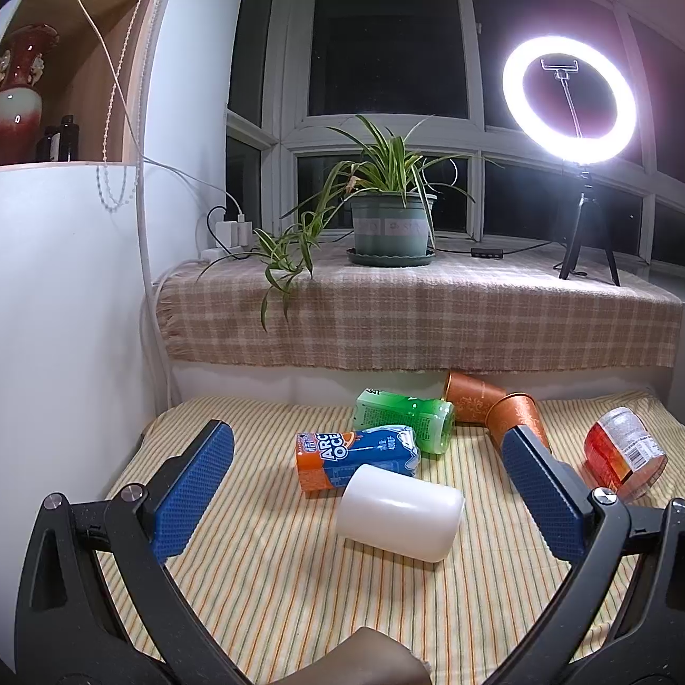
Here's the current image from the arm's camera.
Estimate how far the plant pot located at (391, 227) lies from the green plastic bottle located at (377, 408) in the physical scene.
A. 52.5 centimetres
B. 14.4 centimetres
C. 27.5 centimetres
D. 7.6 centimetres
C.
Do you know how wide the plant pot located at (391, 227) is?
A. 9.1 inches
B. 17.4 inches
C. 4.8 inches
C.
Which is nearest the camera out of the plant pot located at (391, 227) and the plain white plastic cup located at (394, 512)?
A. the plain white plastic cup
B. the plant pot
A.
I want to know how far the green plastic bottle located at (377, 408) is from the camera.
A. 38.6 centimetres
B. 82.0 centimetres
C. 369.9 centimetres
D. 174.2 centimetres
A.
